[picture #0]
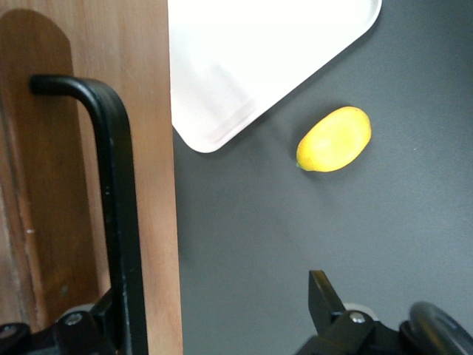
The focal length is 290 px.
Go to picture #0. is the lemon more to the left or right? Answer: right
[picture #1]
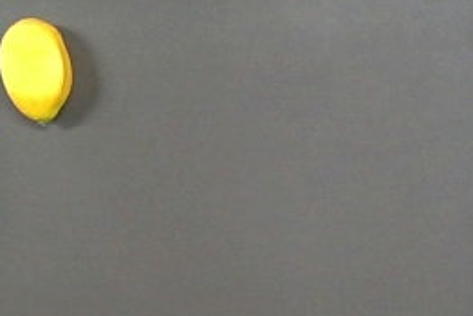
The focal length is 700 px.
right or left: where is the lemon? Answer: left
